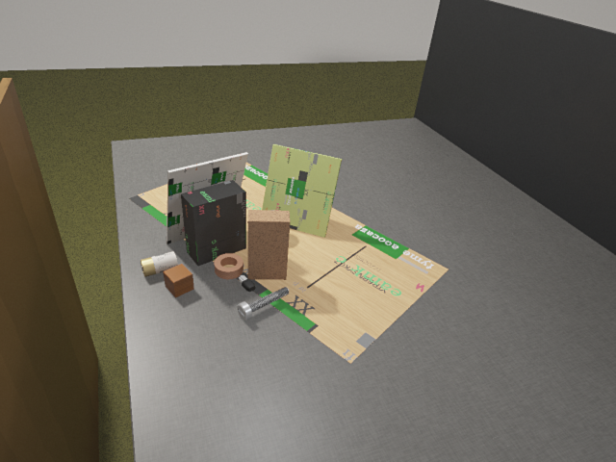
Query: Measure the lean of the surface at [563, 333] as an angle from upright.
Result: 90 degrees
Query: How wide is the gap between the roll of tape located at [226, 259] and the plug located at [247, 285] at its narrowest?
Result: 11 mm
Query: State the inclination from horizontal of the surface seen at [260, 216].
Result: 1 degree
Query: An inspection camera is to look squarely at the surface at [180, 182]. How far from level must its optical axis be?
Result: 18 degrees
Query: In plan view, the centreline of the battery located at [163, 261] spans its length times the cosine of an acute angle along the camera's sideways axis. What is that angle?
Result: 29 degrees
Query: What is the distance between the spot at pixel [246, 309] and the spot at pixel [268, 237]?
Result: 132 mm
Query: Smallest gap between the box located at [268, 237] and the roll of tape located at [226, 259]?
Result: 9 mm
